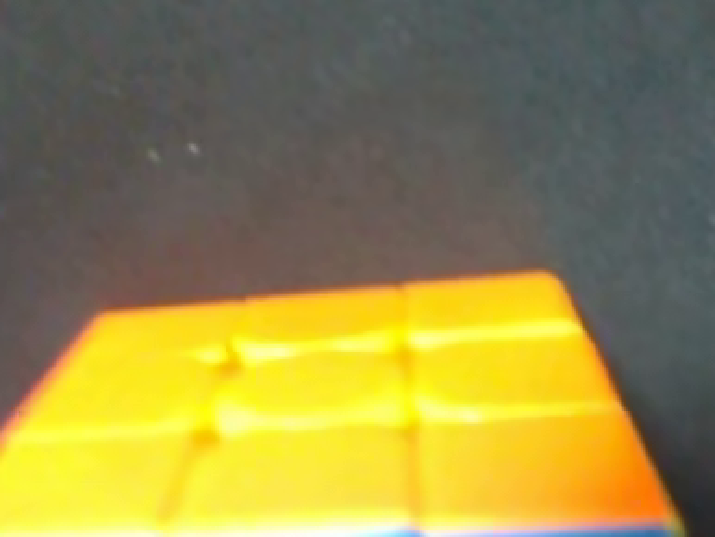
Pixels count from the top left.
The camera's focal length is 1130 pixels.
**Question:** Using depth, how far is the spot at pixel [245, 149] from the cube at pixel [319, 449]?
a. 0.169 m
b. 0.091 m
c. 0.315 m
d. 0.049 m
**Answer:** d.

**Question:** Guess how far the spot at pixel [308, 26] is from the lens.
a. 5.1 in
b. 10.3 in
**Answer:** a.

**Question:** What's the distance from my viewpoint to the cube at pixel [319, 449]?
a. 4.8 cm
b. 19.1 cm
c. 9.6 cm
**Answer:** c.

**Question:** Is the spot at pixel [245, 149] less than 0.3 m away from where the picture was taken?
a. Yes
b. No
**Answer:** a.

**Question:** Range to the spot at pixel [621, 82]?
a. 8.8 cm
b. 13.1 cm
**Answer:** b.

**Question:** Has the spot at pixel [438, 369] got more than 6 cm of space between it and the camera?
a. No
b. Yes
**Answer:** b.

